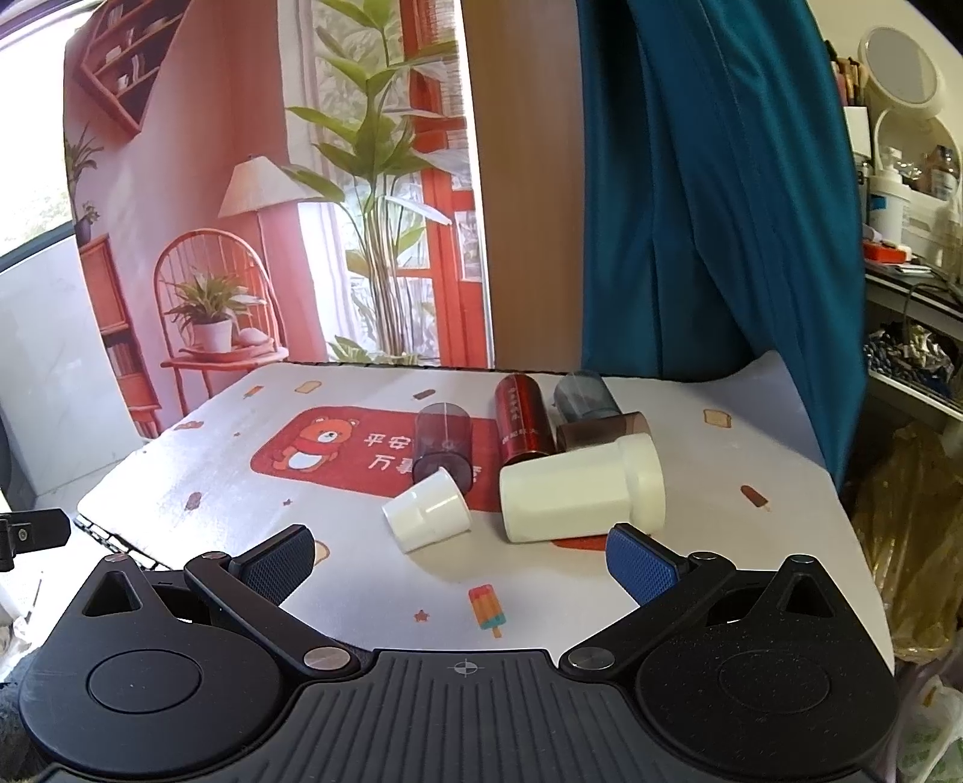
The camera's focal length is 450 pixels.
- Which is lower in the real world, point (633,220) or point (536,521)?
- point (536,521)
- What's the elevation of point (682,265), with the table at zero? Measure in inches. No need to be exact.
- approx. 8in
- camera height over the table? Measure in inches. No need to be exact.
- approx. 12in
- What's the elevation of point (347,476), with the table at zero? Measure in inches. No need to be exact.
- approx. 0in
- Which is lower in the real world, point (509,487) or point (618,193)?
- point (509,487)
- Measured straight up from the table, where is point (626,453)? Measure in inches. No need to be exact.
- approx. 3in
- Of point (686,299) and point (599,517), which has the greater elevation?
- point (686,299)
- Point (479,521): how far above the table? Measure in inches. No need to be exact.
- approx. 0in
